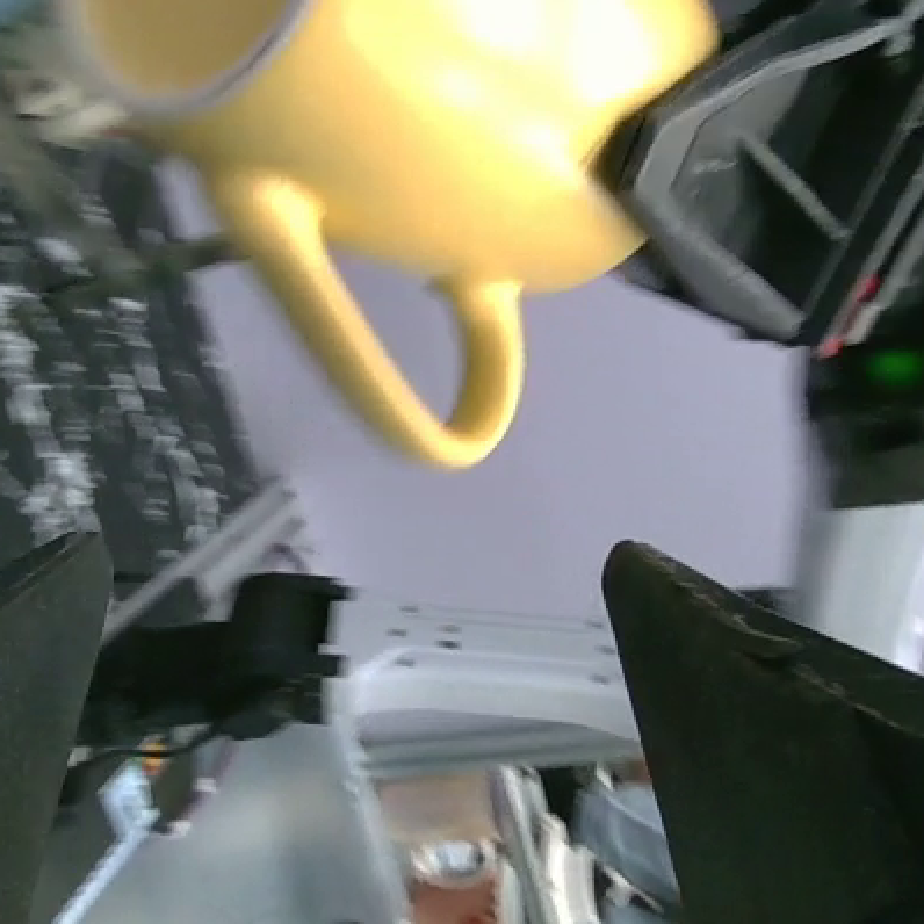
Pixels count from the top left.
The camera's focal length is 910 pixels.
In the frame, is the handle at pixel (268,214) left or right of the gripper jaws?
left
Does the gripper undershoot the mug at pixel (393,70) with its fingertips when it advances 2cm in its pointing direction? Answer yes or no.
yes
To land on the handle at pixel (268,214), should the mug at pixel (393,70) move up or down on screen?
down
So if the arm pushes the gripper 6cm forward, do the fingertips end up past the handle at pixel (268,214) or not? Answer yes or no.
yes
